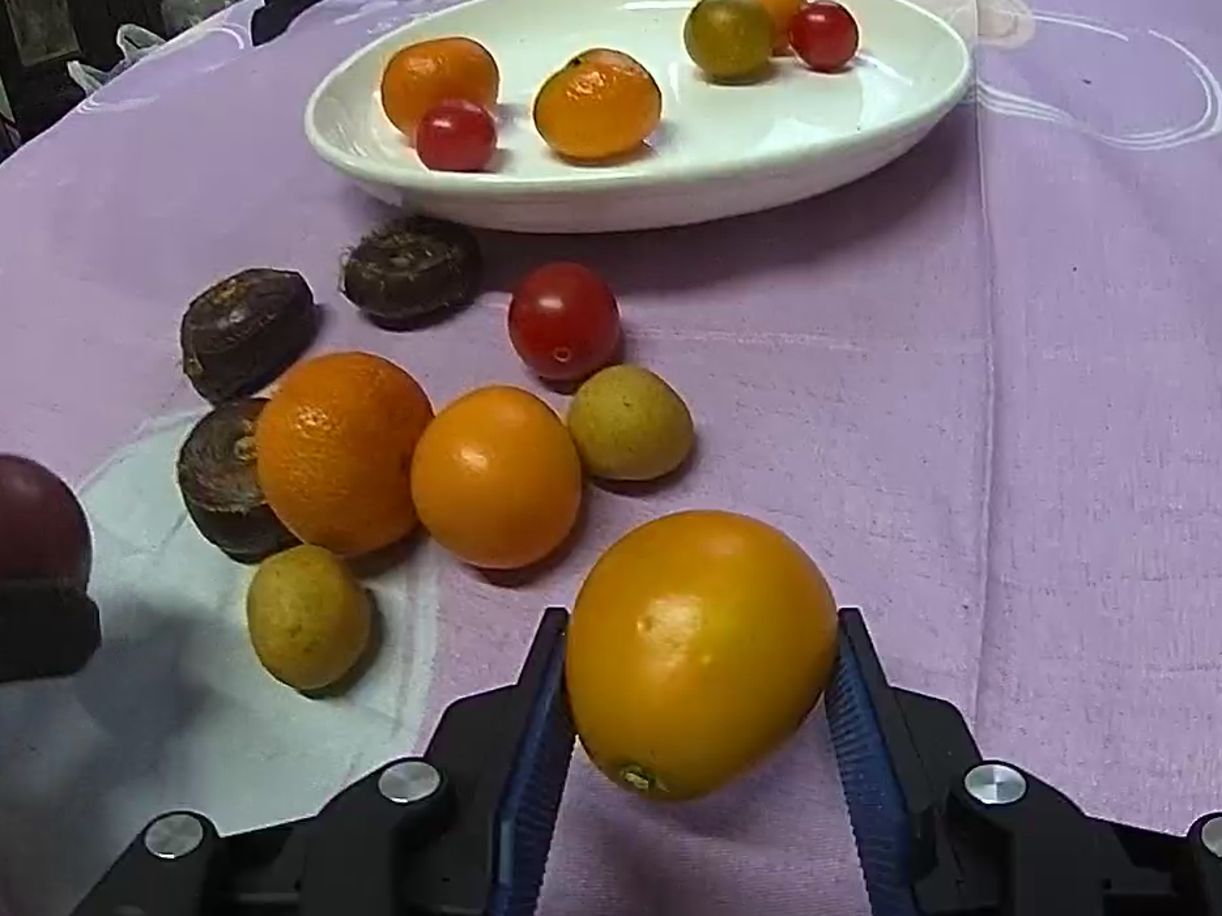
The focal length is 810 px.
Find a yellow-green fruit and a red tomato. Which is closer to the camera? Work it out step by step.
Yellow-green fruit: pixel (631, 430), depth ≈ 16.9 cm
Red tomato: pixel (566, 319), depth ≈ 19.4 cm
Depths: 16.9 < 19.4
Closer: yellow-green fruit
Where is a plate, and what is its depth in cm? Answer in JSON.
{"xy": [748, 171], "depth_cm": 20.0}
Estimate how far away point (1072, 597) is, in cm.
15.0
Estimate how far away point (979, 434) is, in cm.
18.4
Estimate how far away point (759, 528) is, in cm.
10.9
